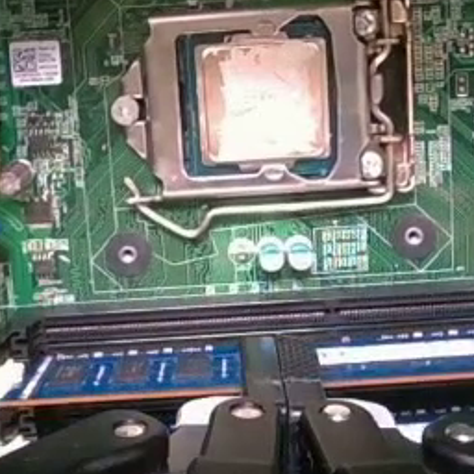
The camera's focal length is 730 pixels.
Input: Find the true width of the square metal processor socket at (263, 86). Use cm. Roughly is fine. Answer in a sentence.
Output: The width across the square metal processor socket at (263, 86) works out to 3 cm.
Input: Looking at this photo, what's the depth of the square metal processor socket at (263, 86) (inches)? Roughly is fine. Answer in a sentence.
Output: The square metal processor socket at (263, 86) appears at a camera distance of 7 in.
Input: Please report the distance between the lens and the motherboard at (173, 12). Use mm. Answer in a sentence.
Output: From the viewpoint of this photo, the motherboard at (173, 12) is 184 mm away.
